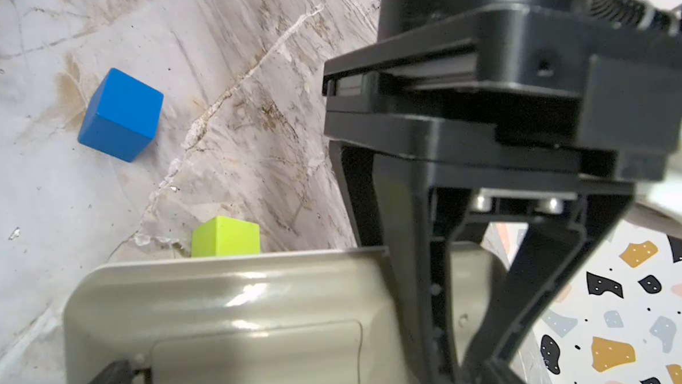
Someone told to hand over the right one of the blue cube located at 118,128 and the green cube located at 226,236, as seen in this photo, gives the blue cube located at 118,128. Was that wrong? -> yes
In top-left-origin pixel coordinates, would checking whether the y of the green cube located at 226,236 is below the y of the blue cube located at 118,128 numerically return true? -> no
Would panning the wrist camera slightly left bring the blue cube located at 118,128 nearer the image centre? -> yes
